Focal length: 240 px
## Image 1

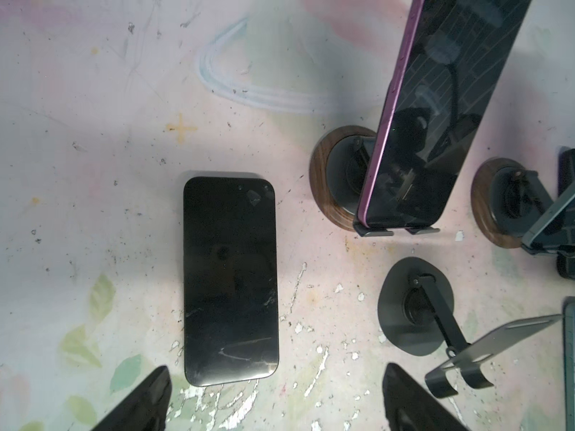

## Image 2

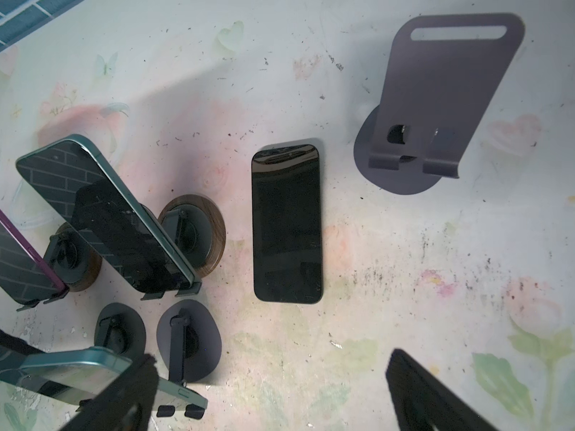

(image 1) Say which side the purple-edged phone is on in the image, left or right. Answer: right
